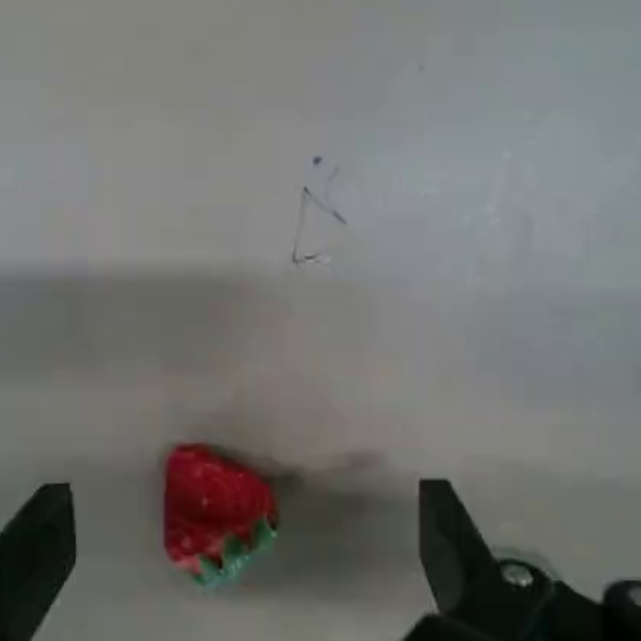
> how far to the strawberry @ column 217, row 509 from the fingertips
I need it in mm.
approx. 11 mm
